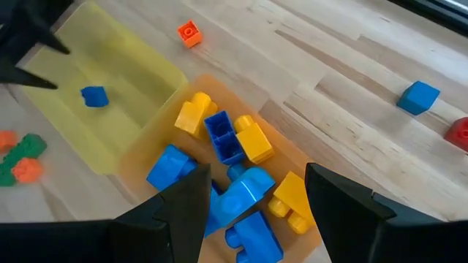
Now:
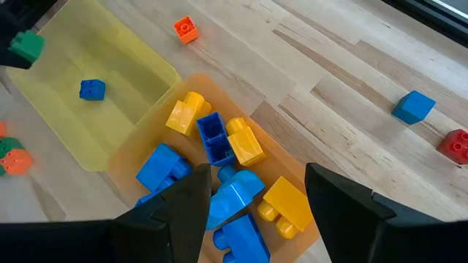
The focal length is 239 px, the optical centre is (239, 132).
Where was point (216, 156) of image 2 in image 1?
[225, 154]
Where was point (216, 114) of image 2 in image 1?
[223, 112]
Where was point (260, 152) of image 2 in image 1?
[269, 148]
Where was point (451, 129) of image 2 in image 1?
[457, 118]
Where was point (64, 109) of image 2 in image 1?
[72, 116]
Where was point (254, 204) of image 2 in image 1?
[264, 200]
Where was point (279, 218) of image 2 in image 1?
[291, 213]
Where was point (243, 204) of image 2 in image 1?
[255, 201]
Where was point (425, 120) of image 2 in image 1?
[431, 110]
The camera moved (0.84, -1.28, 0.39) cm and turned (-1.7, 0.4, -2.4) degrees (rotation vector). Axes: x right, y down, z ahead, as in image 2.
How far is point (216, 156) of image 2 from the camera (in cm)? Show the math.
Match in image 1: (225, 154)
Lens distortion: small
Corrected for the turn = (225, 154) rotated by (1.7, -0.4, 2.4) degrees = (223, 146)
Disparity in y = 146 - 156 = -10 px
Pixels from centre = 146 - 132 = 14 px
Depth = (focal length · move down - pixels from centre · move ahead) / disparity = (239 · (-1.28) - 14 · 0.39) / (-10) = (-305.92 - 5.46) / (-10) = -311.38 / (-10) = 31.1 cm
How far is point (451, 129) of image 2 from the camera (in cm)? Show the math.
Match in image 1: (457, 118)
Lens distortion: small
Corrected for the turn = (457, 118) rotated by (1.7, -0.4, 2.4) degrees = (455, 120)
Disparity in y = 120 - 129 = -9 px, too small to triangulate
Depth by eye ≈ 31.3 cm
